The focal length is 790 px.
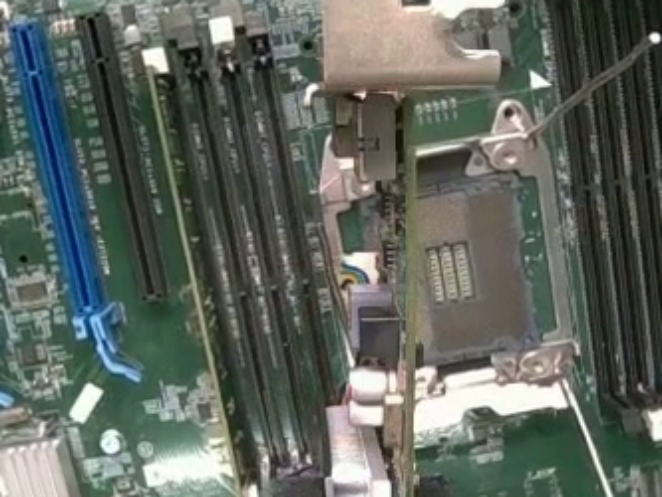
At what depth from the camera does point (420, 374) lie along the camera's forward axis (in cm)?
25.9

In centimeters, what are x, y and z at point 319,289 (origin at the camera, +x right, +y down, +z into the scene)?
(-0.4, 1.3, 25.6)

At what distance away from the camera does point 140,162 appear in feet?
0.811

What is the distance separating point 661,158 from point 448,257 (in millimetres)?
76

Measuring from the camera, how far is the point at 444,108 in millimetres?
252

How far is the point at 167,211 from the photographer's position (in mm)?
250

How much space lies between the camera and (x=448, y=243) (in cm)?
25.6

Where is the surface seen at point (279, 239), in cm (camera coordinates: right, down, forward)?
(-1.7, -0.3, 25.3)

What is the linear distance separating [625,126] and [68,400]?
204 mm

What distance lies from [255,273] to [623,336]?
12.5cm

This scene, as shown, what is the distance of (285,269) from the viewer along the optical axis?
0.832 ft

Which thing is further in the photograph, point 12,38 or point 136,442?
point 136,442

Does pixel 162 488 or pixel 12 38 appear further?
pixel 162 488

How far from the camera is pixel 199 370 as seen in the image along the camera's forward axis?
0.259 meters

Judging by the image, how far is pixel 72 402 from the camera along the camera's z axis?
0.845ft

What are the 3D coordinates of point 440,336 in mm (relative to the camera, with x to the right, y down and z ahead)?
(36, 29, 259)

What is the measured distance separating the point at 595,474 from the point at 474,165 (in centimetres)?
11.6

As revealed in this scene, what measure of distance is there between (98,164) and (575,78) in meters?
0.153

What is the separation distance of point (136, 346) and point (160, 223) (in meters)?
0.042

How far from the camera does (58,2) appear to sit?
0.241m
